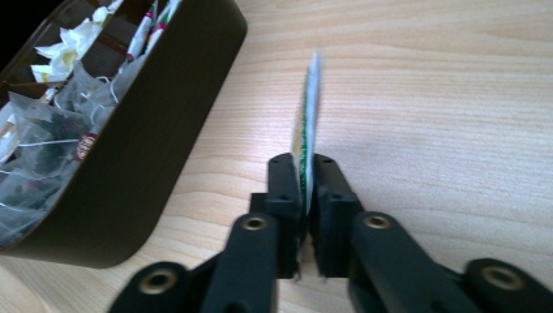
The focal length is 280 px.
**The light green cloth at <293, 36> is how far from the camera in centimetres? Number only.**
light green cloth not found

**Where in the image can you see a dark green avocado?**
no dark green avocado in view

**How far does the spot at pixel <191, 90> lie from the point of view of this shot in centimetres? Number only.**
20.4

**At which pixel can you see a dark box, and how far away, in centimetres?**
<150, 150>, 18.1 cm

